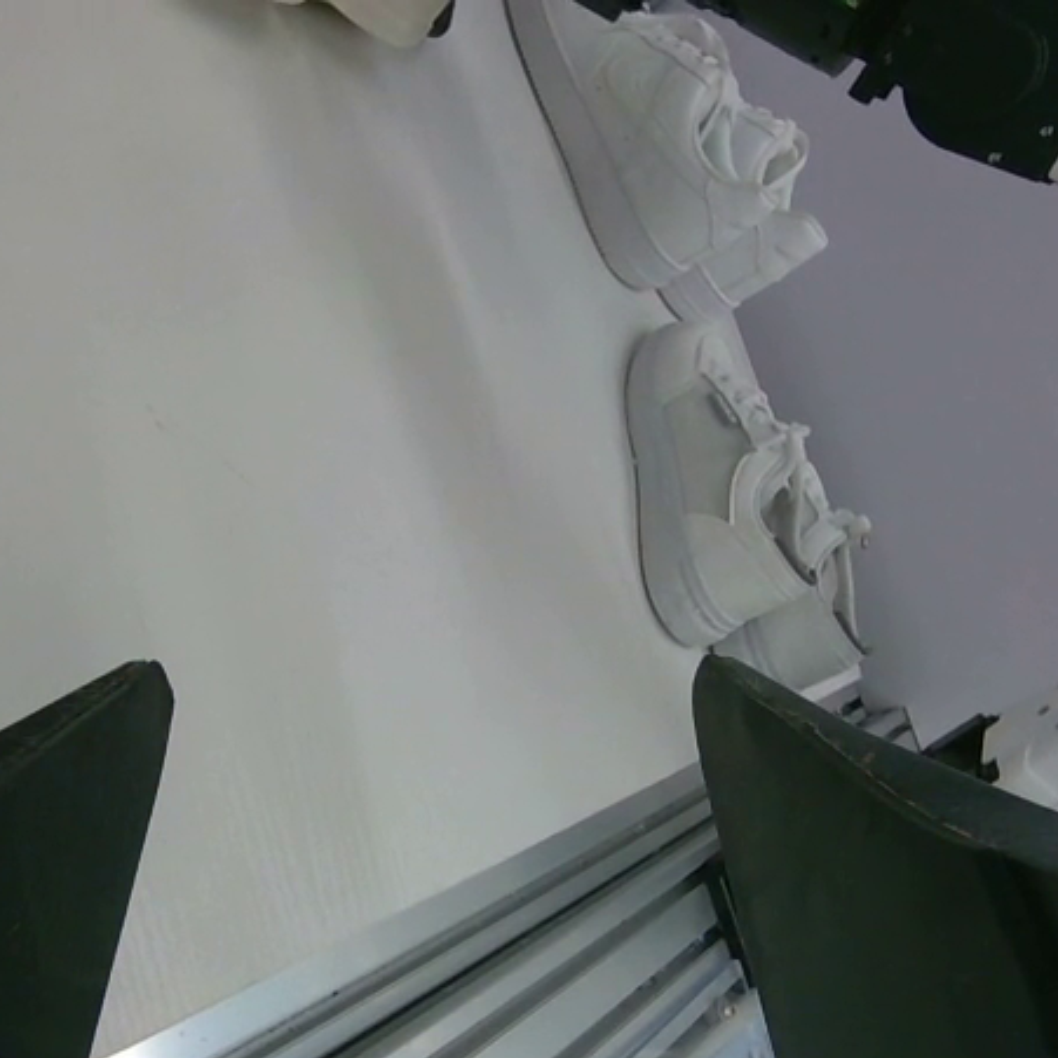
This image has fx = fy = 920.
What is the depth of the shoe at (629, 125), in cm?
61.7
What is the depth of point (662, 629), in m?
0.550
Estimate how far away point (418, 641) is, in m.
0.398
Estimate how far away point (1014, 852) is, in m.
0.071
